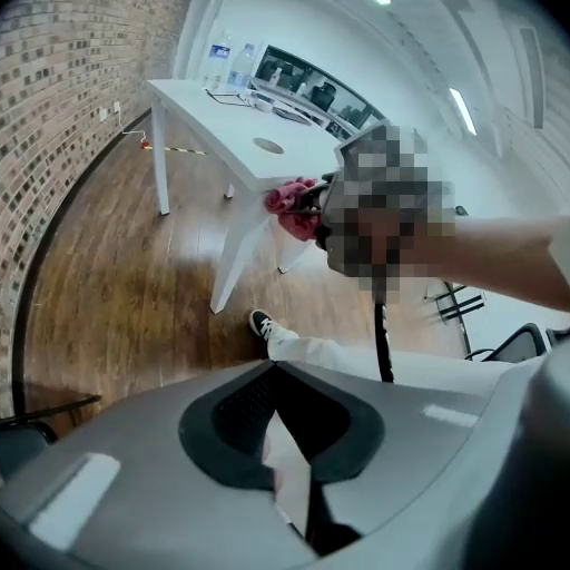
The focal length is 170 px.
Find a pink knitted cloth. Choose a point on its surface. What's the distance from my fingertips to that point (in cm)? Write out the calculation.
Where the fingertips would meet: pixel (283, 358), depth ≈ 11.0 cm
Pink knitted cloth: pixel (279, 200), depth ≈ 24.6 cm
Ahead = object depth - fingertip depth = 24.6 - 11.0 = 13.6 cm
Right of the fingertips ≈ 0.4 cm
Down from the fingertips ≈ -17.6 cm
Distance = √(ahead² + right² + down²) = √(13.6² + 0.4² + (-17.6)²) = 22.2 cm
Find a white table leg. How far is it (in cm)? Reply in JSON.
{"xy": [158, 177], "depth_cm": 71.3}
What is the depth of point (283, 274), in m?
1.099
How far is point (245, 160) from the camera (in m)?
0.230
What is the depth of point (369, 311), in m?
1.290
